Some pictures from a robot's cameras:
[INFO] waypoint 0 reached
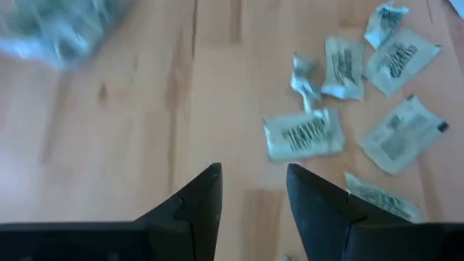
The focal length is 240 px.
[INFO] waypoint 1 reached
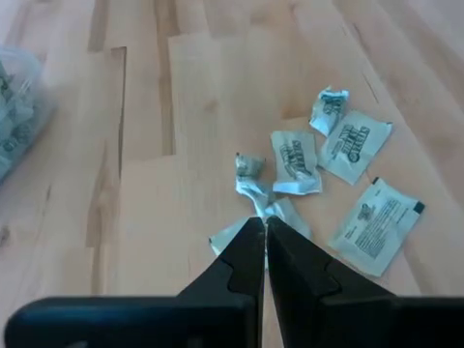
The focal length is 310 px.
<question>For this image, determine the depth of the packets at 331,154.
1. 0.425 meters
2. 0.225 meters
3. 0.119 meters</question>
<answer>2</answer>
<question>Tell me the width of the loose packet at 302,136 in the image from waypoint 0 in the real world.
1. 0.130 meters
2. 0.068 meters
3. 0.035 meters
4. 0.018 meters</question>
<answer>3</answer>
